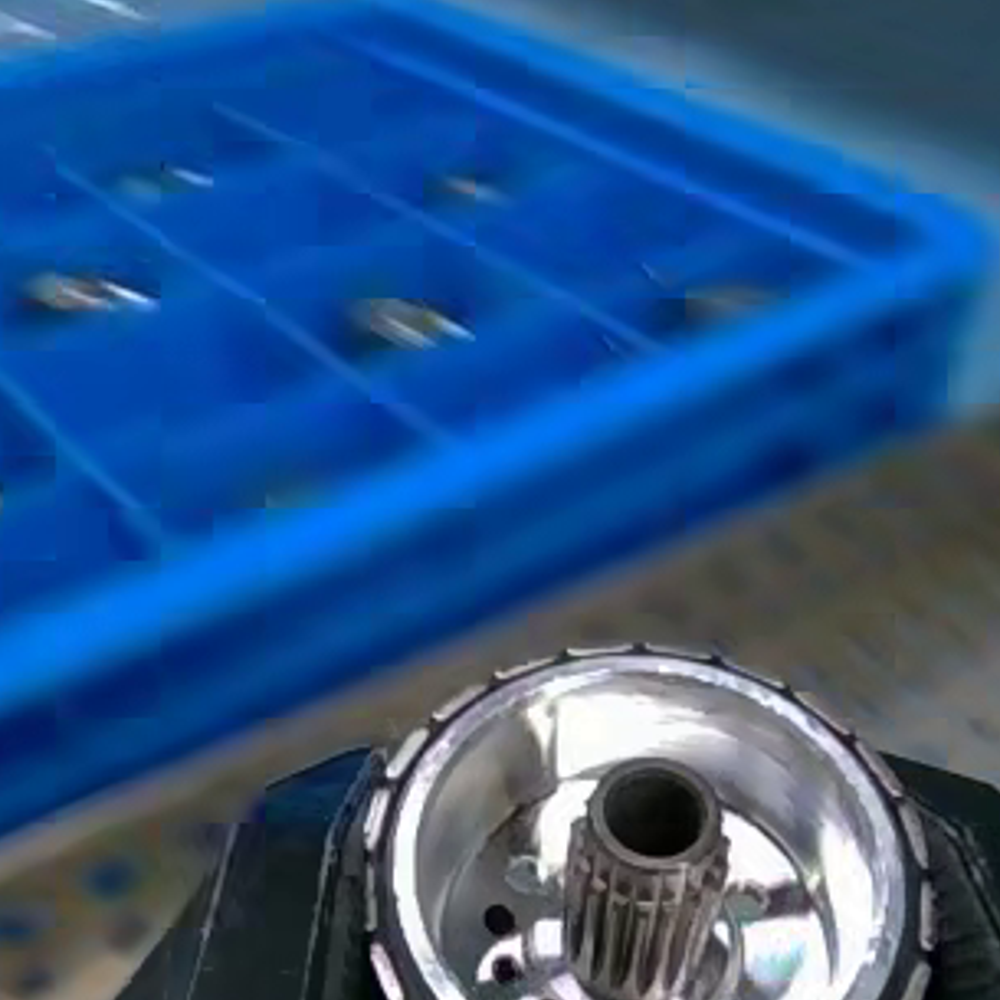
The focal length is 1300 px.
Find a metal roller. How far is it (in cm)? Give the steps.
Position in the image: (640, 936)
Edge pixels: (376, 955), (923, 933)
Apparent span = sqrt((923 - 376)^2 + (955 - 933)^2) = 547 px
Physical span: about 3.1 cm
Depth = focal length * physical span / apparent span = 1300 * 3.1 / 547 = 7.4 cm
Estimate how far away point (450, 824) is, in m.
0.08
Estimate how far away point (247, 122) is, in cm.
36.1
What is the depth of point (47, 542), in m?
0.23
